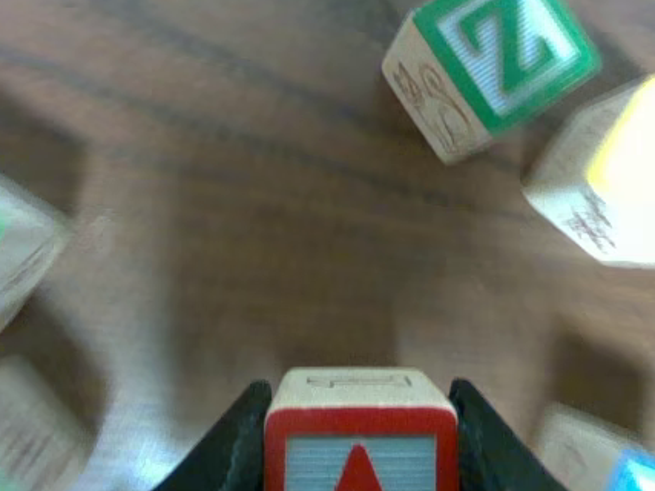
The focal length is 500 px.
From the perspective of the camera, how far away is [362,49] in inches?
4.98

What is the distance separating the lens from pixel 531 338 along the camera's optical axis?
0.130 metres

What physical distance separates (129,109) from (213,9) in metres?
0.032

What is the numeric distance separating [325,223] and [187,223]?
34mm

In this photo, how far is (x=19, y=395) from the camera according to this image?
0.365 feet

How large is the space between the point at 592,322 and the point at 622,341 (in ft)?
0.033

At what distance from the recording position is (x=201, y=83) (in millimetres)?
123

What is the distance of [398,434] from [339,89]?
0.281 feet

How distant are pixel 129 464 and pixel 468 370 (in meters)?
0.086

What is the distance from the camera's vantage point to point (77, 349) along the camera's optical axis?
12.0 cm

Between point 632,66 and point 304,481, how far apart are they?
136 millimetres

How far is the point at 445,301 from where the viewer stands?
0.419 feet

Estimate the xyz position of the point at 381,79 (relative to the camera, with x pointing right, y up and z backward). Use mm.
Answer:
(14, 43, -127)

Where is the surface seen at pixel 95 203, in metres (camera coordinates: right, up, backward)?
(-0.055, 0.010, -0.121)

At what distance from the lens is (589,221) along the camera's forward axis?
0.375 ft

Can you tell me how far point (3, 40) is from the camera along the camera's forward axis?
0.391 ft

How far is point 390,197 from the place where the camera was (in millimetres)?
127

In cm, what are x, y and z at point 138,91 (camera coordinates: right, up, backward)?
(-4.5, 3.7, -12.2)
